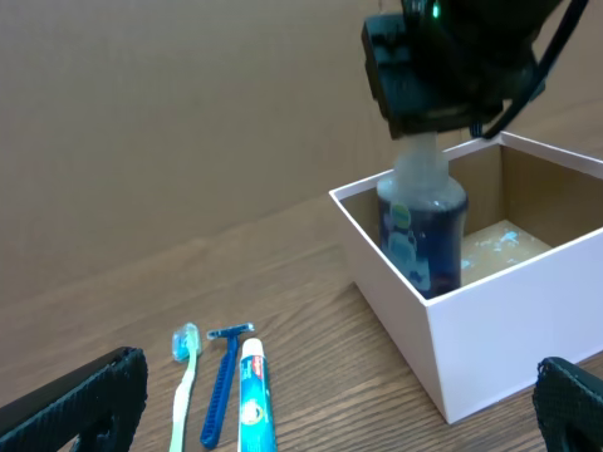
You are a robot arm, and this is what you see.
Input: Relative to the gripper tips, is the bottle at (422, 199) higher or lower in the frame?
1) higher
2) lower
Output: 1
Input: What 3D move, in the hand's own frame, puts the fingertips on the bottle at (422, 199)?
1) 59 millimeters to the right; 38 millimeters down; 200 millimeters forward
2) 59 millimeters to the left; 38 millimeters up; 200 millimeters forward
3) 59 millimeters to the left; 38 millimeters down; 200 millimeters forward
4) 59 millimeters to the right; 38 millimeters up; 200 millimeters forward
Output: 1
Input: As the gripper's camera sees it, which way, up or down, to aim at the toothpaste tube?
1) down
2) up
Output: 1
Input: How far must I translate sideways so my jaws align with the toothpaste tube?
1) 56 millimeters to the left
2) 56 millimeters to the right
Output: 1
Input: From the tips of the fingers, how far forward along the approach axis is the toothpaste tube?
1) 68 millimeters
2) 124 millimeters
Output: 2
